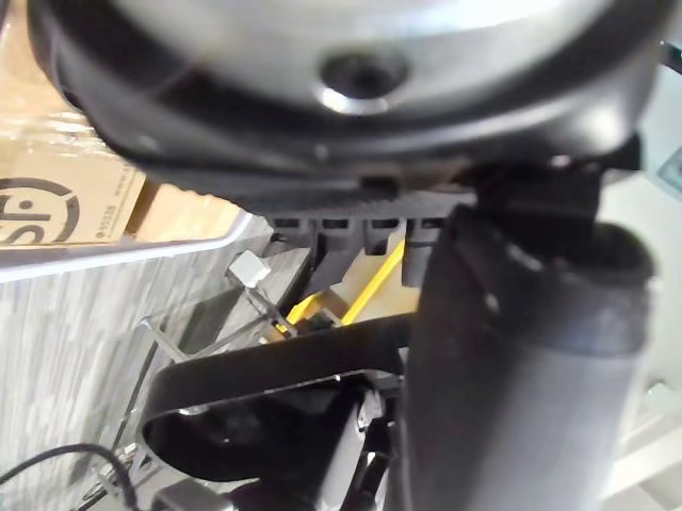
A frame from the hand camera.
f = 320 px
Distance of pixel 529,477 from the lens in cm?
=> About 4.7 cm.
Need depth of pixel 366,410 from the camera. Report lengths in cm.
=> About 20.8 cm.
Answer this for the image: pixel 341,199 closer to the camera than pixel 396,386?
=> Yes.
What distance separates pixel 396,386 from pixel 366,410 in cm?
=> About 2.7 cm.
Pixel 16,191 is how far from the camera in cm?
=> About 27.4 cm.
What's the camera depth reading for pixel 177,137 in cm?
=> About 4.9 cm.
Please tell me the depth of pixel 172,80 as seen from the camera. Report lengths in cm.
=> About 4.5 cm.
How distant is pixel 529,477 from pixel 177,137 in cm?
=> About 7.3 cm.
